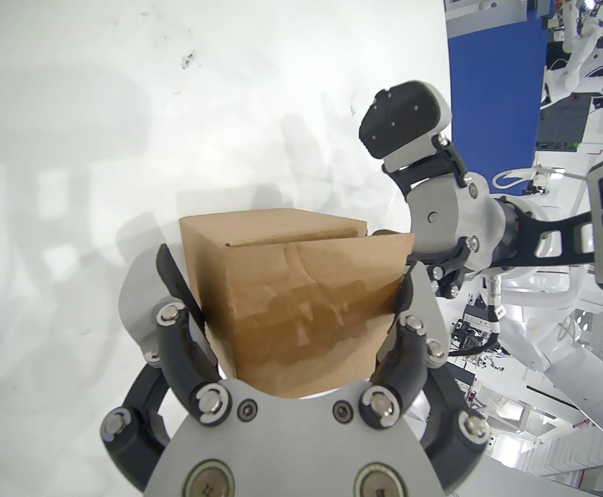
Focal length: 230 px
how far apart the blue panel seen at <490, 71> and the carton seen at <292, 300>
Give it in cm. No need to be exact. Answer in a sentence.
Taking depth into account, the blue panel seen at <490, 71> and the carton seen at <292, 300> are 104 centimeters apart.
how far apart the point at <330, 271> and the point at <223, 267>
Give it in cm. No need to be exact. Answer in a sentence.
Taking depth into account, the point at <330, 271> and the point at <223, 267> are 4 centimeters apart.
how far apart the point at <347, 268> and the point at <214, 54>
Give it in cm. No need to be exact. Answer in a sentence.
Taking depth into account, the point at <347, 268> and the point at <214, 54> are 15 centimeters apart.
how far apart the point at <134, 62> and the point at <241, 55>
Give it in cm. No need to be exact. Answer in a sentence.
Taking depth into account, the point at <134, 62> and the point at <241, 55> are 7 centimeters apart.
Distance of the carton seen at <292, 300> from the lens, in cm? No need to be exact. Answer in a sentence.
Looking through the camera, the carton seen at <292, 300> is about 9 centimeters away.
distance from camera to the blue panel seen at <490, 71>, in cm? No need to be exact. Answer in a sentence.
Looking through the camera, the blue panel seen at <490, 71> is about 65 centimeters away.
